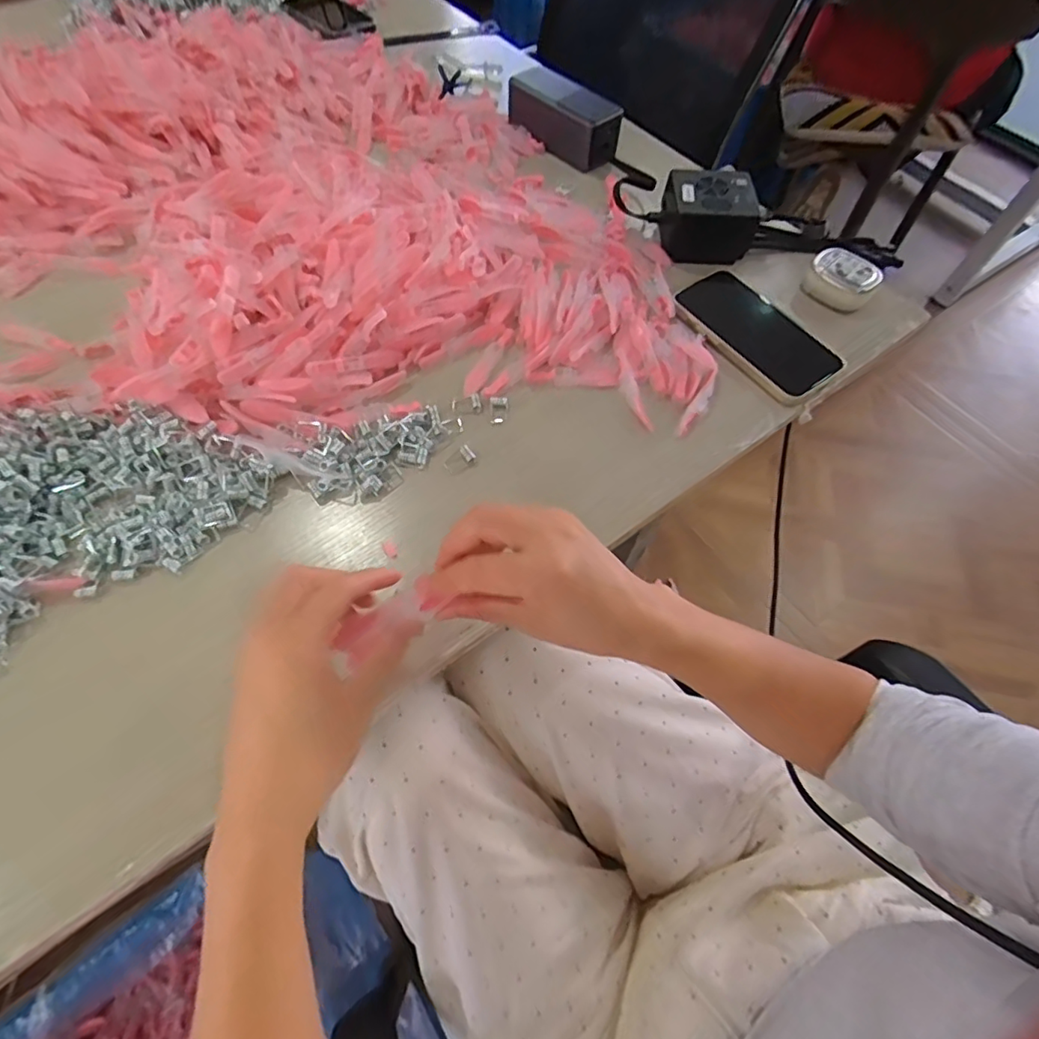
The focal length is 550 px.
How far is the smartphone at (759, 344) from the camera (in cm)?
47.3
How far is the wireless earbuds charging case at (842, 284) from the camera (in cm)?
49.8
